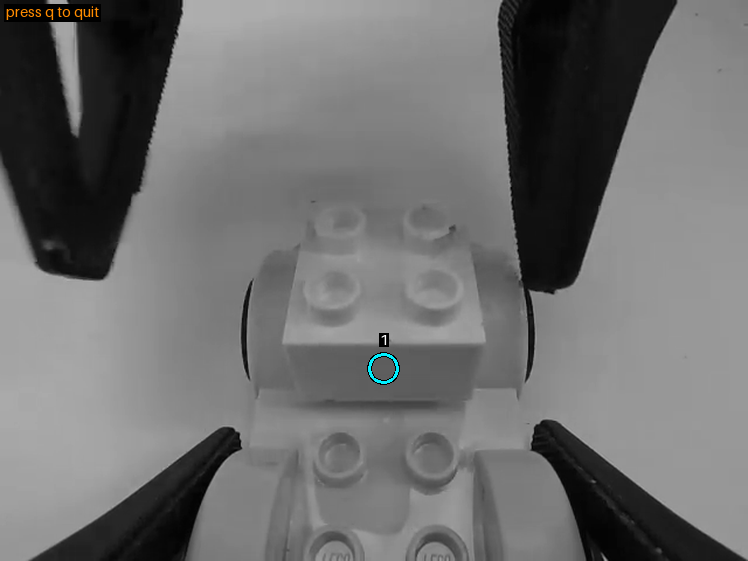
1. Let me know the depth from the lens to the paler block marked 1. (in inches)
3.1 inches
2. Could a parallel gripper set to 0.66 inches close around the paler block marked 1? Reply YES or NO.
NO
